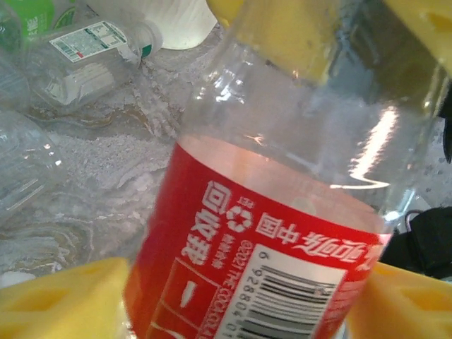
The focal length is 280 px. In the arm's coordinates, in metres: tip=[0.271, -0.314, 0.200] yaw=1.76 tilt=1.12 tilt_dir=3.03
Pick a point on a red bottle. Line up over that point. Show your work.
Red bottle: at (268, 233)
Going straight down, the gripper lands at: (233, 274)
Gap right in the picture ~ -0.014 m (measured in the arm's xy plane; from this camera angle, the point appears right of the landing spot)
Gap up in the picture ~ -0.001 m
Picture right, in the arm's axes = (cos(yaw), sin(yaw)) = (cos(1.76), sin(1.76)) = (-0.188, 0.982)
Picture up, in the arm's axes = (-sin(yaw), cos(yaw)) = (-0.982, -0.188)
Move = gap right * picture right + gap up * picture up = -0.014 * (-0.188, 0.982) + (-0.001) * (-0.982, -0.188) = (0.004, -0.014) m
Target = tip + move = (0.271, -0.314) + (0.004, -0.014) = (0.275, -0.328) m
Length of the move = sqrt(0.004**2 + (-0.014)**2) = 0.015 m
Lined up before the move (within 0.02 m)? 0.015 < 0.02, so yes
